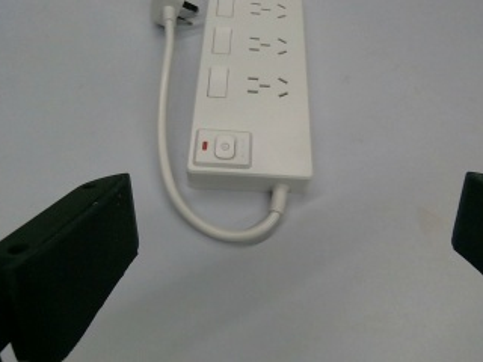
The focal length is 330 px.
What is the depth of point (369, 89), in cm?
29.4
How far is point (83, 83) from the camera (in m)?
0.262
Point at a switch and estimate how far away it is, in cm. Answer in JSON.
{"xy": [222, 32], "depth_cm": 26.9}
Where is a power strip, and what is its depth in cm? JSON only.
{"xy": [249, 151], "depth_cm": 22.3}
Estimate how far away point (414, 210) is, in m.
0.247
